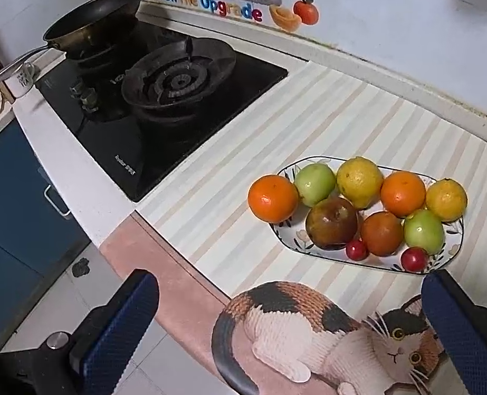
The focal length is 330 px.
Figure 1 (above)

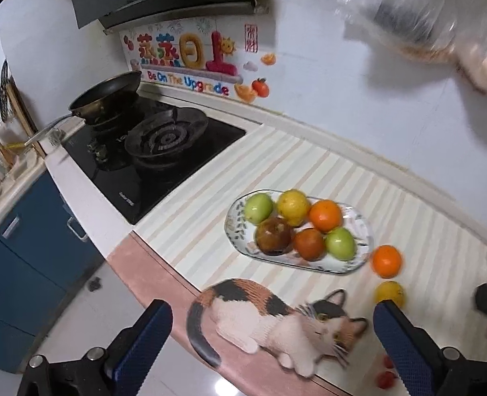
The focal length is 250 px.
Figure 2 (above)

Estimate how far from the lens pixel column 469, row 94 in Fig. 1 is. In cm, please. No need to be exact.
That's 44 centimetres.

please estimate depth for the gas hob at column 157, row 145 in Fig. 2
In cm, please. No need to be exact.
67 centimetres or so.

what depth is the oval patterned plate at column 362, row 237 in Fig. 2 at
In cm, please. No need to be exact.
Approximately 43 centimetres.

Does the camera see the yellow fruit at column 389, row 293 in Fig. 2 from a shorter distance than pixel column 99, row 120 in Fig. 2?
yes

